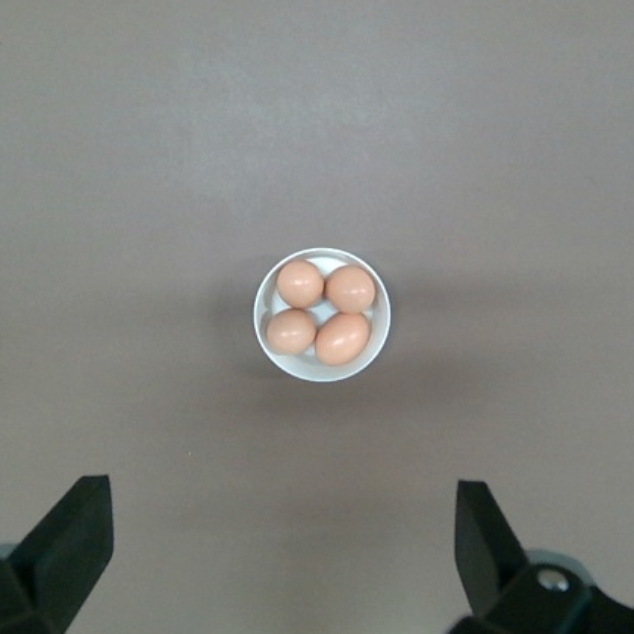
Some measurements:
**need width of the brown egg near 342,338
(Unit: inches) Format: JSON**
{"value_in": 2.1}

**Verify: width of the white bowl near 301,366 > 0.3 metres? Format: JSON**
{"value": false}

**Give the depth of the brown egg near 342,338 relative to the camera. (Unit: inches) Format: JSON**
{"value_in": 20.1}

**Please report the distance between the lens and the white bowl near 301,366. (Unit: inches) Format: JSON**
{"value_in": 20.5}

